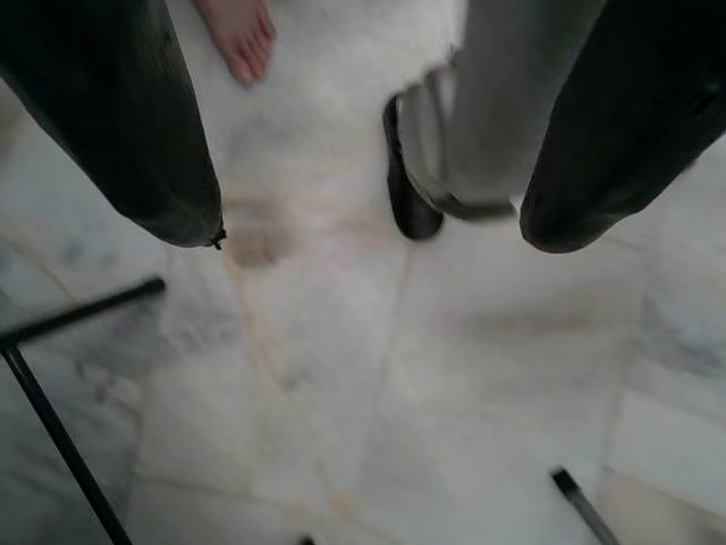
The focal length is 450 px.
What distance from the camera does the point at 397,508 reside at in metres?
0.620

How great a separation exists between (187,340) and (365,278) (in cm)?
25.9

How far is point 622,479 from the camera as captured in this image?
60.4cm

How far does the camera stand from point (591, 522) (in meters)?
0.551

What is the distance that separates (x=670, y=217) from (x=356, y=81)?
462 millimetres

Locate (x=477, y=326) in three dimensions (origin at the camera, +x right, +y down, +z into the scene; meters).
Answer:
(0.154, 0.065, 0.613)

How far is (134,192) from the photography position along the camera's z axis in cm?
7.2

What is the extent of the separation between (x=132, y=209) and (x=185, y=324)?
0.590m

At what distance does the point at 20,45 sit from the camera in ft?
0.199

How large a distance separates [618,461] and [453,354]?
26.5cm

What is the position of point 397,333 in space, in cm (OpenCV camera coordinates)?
(4.7, 7.4, 61.8)

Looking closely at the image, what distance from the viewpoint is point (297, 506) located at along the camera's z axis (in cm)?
62.4

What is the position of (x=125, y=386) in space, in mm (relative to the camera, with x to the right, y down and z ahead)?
(-330, 150, 626)

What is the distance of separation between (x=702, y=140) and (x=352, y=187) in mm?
561

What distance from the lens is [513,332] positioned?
2.005 feet

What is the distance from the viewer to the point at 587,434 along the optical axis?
0.607 meters

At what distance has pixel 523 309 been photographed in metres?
0.611

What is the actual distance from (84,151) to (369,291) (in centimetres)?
55.4
